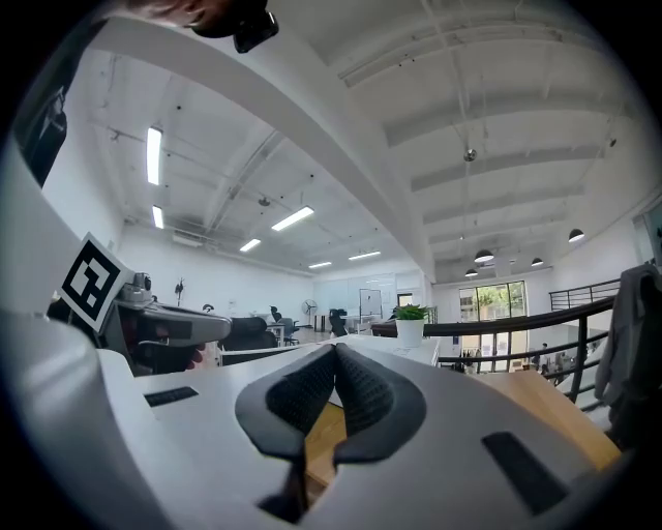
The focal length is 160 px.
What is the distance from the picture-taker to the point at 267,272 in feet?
21.063

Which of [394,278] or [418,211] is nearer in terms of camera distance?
[418,211]

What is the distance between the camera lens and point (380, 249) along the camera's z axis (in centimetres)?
641.2

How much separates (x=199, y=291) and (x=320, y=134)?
6294mm

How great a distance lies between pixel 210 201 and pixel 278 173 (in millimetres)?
2192

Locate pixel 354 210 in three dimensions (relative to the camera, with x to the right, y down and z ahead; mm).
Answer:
(622, -1669, 4540)

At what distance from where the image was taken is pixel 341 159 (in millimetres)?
1057

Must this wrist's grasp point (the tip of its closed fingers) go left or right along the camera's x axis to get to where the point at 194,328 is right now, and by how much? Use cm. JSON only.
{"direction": "left", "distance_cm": 14.3}

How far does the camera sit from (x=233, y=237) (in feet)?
17.663

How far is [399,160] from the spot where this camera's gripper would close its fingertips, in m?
3.728

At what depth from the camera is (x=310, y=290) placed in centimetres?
765.1

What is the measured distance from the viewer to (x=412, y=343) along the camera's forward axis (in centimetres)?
49.5

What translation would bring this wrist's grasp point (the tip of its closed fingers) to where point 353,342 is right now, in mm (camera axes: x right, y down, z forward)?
(94, 286, 545)

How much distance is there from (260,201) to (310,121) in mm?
2269

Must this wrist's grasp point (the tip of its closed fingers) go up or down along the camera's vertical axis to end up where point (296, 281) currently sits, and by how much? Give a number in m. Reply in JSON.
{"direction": "down", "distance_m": 0.659}

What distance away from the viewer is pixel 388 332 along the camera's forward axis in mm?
1108

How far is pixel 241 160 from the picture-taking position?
7.930ft

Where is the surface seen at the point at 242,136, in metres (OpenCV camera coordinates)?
(-1.517, -2.164, 1.934)

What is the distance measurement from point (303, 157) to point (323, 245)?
4521mm

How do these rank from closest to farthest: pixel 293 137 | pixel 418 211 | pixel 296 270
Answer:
1. pixel 293 137
2. pixel 418 211
3. pixel 296 270

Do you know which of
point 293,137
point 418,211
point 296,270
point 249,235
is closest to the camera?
point 293,137

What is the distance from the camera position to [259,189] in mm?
3432

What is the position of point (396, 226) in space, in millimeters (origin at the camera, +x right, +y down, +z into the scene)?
(893, -564, 2090)

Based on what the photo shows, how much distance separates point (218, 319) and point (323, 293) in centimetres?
725.3

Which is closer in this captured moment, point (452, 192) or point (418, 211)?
point (452, 192)

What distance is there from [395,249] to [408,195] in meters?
2.970

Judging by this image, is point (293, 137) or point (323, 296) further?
point (323, 296)
